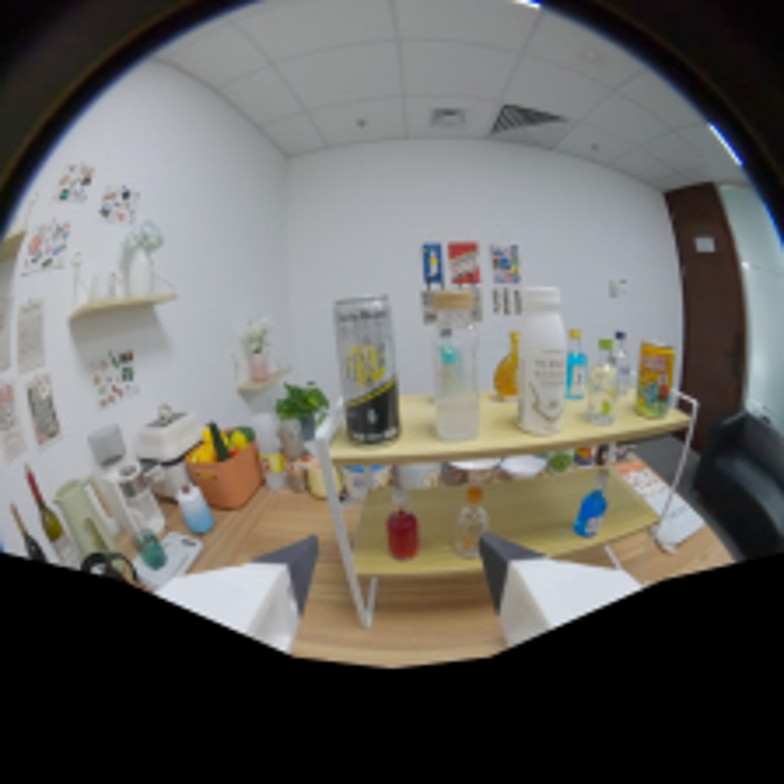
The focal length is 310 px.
If the picture were rotated 270 degrees clockwise, would the green plant appear above or below the white bottle at (544, 362)? -> below
If the white bottle at (544, 362) and the small red bottle at (404, 530) traded places, would the small red bottle at (404, 530) end up to the left or right of the white bottle at (544, 362)? -> right
With fake shallow focus locked on the nearest part of the scene, which of the white bottle at (544, 362) or the green plant would look softer? -> the green plant
Starting a slow downward pan at the top of the picture, which would a viewer see before the other: the green plant or the small red bottle at (404, 530)? -> the green plant
Ranked by vertical place in the image, with rank 1 nearest the top edge, which of the green plant or the small red bottle at (404, 530) has the higher-numbered rank? -> the small red bottle
